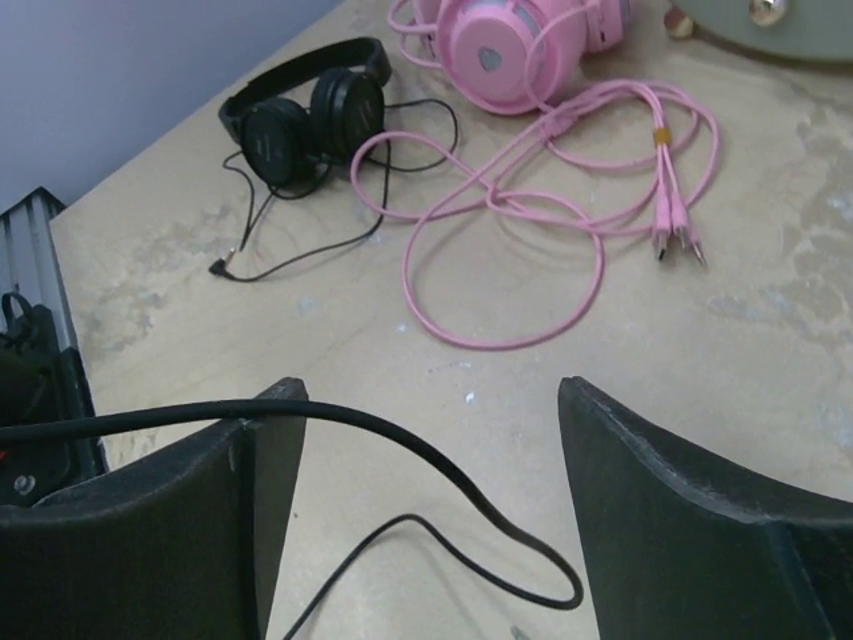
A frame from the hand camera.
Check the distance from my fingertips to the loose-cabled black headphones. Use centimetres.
35.5 centimetres
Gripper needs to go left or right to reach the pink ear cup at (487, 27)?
right
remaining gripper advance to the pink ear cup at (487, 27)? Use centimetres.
31.1 centimetres
